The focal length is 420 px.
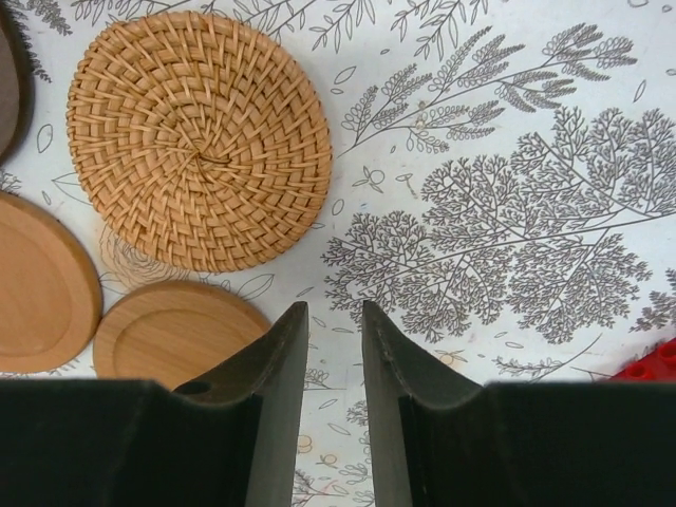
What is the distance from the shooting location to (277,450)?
0.256 ft

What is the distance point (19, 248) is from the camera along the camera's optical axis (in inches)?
6.71

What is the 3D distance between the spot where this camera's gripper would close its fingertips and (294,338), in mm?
43

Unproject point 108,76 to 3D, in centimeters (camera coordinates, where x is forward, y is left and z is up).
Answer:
(14.5, 8.1, 6.4)

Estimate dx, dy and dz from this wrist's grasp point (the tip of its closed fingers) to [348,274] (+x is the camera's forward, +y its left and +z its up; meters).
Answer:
(0.034, -0.006, 0.012)

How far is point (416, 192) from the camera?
0.168 m

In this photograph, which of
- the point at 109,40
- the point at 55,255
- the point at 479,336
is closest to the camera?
the point at 109,40

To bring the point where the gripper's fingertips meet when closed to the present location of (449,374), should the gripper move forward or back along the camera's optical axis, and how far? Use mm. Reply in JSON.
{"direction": "back", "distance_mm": 66}

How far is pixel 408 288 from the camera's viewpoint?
0.611 feet

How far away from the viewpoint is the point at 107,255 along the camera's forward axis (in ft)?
0.585

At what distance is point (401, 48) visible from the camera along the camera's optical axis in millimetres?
147

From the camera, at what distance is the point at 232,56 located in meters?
0.143

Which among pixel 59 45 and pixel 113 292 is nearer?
pixel 59 45

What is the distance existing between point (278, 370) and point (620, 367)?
0.644 feet

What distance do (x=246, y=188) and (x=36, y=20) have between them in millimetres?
90

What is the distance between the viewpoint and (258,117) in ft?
0.495

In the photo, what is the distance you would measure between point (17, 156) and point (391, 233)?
152mm

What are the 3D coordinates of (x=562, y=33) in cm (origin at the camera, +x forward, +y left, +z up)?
(14.5, -7.9, 7.9)

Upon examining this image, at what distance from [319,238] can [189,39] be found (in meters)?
0.086

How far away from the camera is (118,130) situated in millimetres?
152

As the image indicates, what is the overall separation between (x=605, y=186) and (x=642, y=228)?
1.09 inches

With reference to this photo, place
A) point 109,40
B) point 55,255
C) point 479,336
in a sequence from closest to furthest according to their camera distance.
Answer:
point 109,40 < point 55,255 < point 479,336

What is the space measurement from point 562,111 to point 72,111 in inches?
7.17

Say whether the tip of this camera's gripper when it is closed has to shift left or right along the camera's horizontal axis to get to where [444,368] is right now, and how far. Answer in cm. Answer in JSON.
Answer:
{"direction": "right", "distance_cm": 2.4}

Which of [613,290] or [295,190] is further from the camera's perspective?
[613,290]

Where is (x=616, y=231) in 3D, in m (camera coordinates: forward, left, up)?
(0.175, -0.119, 0.011)

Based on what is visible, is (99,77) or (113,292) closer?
(99,77)
